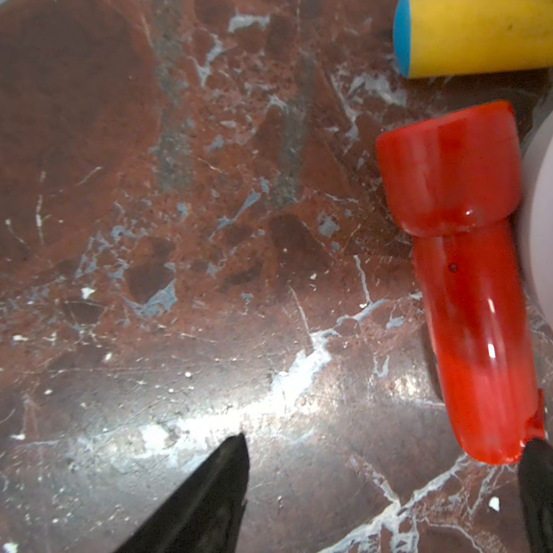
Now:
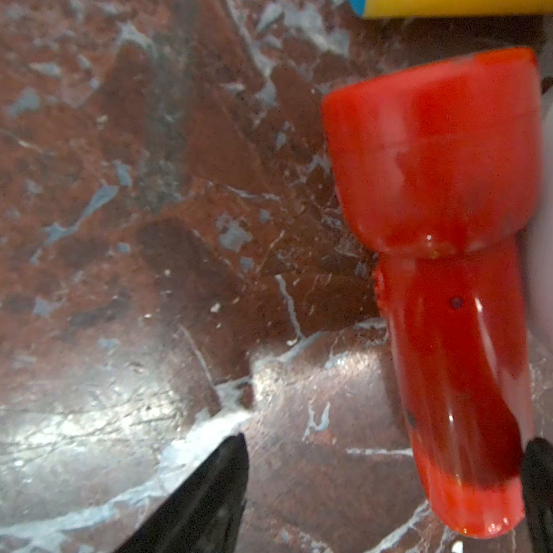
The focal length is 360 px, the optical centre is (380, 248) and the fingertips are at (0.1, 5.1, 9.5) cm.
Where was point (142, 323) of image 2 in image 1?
[267, 284]
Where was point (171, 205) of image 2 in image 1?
[290, 205]
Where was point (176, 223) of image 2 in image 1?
[292, 217]
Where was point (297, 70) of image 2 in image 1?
[372, 117]
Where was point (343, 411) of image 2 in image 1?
[399, 364]
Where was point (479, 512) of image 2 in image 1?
[487, 439]
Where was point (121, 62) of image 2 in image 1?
[268, 117]
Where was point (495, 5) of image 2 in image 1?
[498, 66]
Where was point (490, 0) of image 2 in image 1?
[494, 63]
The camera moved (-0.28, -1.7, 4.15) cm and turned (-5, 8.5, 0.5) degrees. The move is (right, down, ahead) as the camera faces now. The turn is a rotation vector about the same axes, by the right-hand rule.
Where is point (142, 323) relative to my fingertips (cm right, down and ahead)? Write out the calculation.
Same point in image 1: (267, 284)
Lens distortion: small
With the camera's turn undone = (267, 284) rotated by (5, -8.5, -0.5) degrees = (206, 255)
Parallax in y = 255 - 323 = -68 px
Pixels from centre = 255 - 248 = 7 px
Depth = (focal length * move down - pixels from centre * move ahead) / parallax = (360 * (-1.7) - 7 * 4.15) / (-68) = (-612 - 29.05) / (-68) = -641.05 / (-68) = 9.4 cm
Right of the camera = (x - centre x) * depth / focal length = (142 - 380) * 9.4 / 360 = -6.2 cm
Down from the camera = (y - centre y) * depth / focal length = (323 - 248) * 9.4 / 360 = 2.0 cm
From the fingertips = (right, down, depth) - fingertips = (-6.2, 2.0, 9.4) - (0.1, 5.1, 9.5) = (-6.3, -3.1, -0.1) cm
Between the fingers? no
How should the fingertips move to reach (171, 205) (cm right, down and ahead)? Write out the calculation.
Same point in image 1: (290, 205)
Lens distortion: small
With the camera's turn undone = (290, 205) rotated by (5, -8.5, -0.5) degrees = (228, 171)
Parallax in x = 228 - 171 = 57 px
Pixels from centre = 228 - 380 = -152 px
Depth = (focal length * move right - pixels from centre * move ahead) / parallax = (360 * (-0.28) - (-152) * 4.15) / 57 = (-100.8 - (-630.8)) / 57 = 530 / 57 = 9.3 cm
Right of the camera = (x - centre x) * depth / focal length = (171 - 380) * 9.3 / 360 = -5.4 cm
Down from the camera = (y - centre y) * depth / focal length = (205 - 248) * 9.3 / 360 = -1.1 cm
From the fingertips = (right, down, depth) - fingertips = (-5.4, -1.1, 9.3) - (0.1, 5.1, 9.5) = (-5.5, -6.2, -0.2) cm
Between the fingers? no
